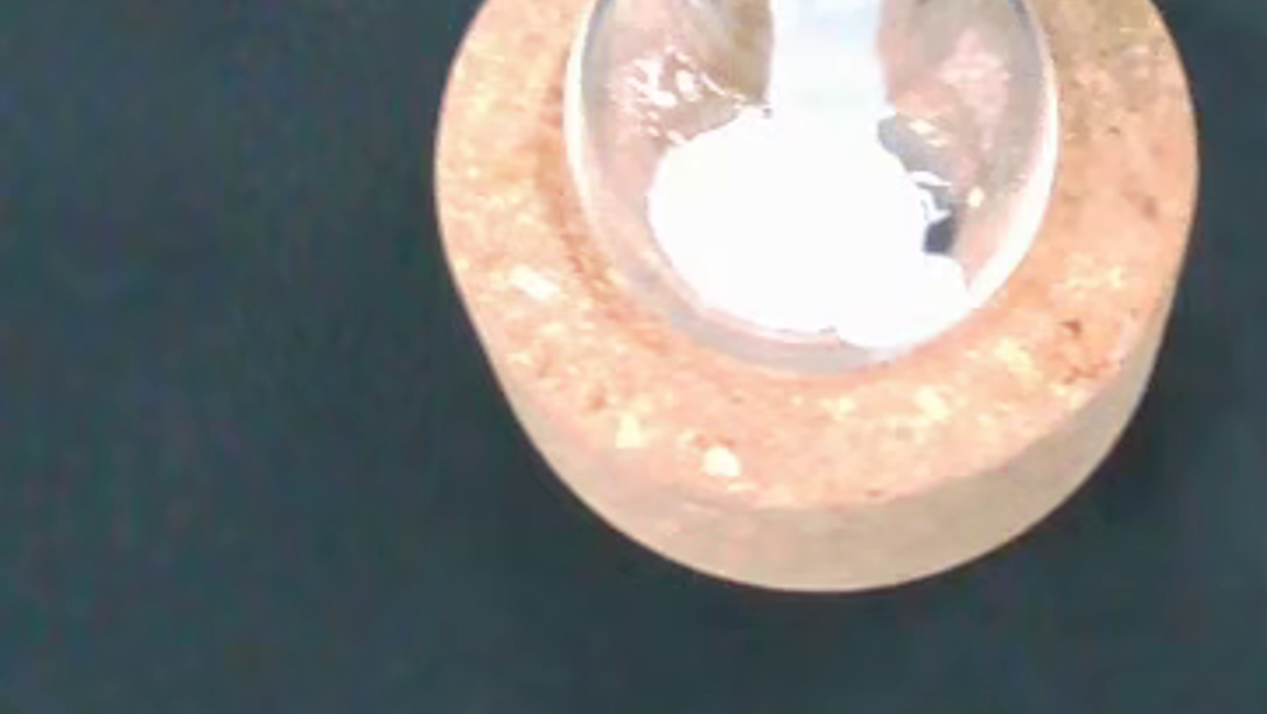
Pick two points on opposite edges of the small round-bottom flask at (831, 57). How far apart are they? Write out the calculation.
Physical span ~ 4.7 cm
Opposite edges: (572, 57), (1048, 57)
Span in pixels = 1048 - 572 = 476 px
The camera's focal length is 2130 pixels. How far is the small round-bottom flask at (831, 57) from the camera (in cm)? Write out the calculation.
Depth = focal length * physical span / span in pixels = 2130 * 4.7 / 476 = 21.0 cm
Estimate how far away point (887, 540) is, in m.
0.220
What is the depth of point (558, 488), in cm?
23.7
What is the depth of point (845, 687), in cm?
23.1
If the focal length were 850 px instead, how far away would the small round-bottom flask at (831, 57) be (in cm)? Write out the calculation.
Depth = focal length * physical span / span in pixels = 850 * 4.7 / 476 = 8.4 cm
